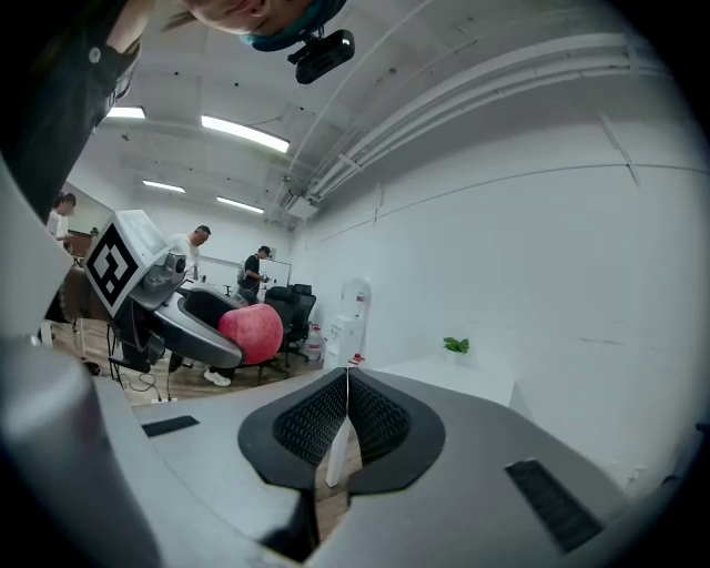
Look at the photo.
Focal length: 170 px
Q1. Can you estimate how far pixel <407, 251> is from pixel <265, 347> (metres)? Answer in JSON.
A1. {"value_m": 1.61}

Q2. So how far is pixel <428, 267> from pixel <401, 155> (metres)? Answer in JSON.
A2. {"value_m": 1.62}

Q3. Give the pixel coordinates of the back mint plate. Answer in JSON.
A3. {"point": null}

Q4. Give the pixel coordinates of an apple. Answer in JSON.
A4. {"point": [254, 332]}

